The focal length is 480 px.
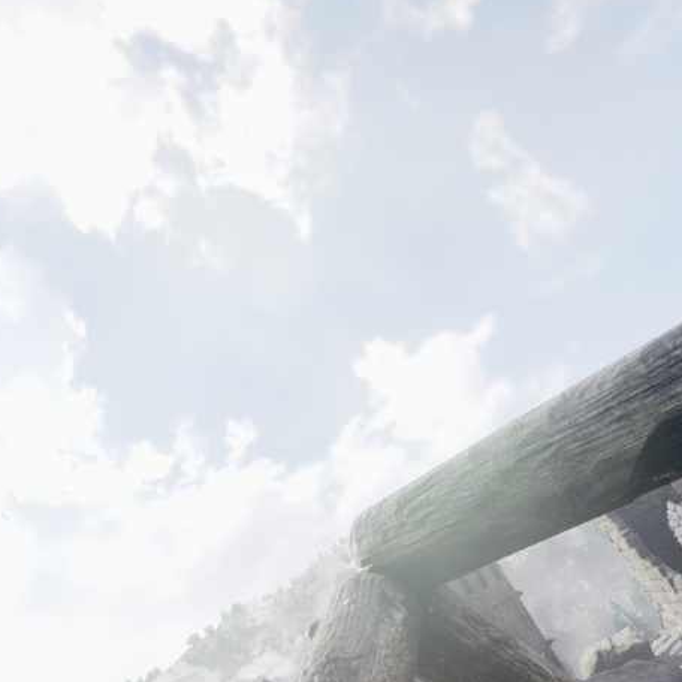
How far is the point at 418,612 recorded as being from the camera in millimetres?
2129

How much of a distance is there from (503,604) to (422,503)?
32.6 metres

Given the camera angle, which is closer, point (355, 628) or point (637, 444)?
point (637, 444)

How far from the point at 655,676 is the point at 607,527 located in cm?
538

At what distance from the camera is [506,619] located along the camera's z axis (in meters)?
28.9

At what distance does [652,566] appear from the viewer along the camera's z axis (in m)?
19.7

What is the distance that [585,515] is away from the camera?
185 centimetres

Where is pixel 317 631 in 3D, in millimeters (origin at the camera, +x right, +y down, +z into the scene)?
(-104, 1208, 2058)

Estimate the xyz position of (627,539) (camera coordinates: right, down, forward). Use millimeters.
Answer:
(11627, 8045, 20780)

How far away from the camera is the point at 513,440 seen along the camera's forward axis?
6.45 feet

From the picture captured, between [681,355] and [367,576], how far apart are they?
4.99ft

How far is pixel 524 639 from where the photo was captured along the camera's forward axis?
2890 cm

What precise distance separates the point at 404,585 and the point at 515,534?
0.56m

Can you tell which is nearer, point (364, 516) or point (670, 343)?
point (670, 343)

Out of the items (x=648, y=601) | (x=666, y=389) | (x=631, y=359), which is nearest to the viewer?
(x=666, y=389)

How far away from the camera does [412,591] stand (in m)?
2.18

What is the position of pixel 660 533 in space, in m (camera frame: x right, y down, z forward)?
(13.82, 8.31, 22.22)

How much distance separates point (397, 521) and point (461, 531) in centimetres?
32

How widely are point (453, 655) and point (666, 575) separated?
21417 mm

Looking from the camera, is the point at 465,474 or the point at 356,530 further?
the point at 356,530

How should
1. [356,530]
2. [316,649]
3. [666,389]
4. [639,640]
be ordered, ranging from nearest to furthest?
[666,389], [316,649], [356,530], [639,640]

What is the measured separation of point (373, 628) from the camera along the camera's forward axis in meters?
1.94

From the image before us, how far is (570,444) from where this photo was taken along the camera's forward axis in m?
1.79
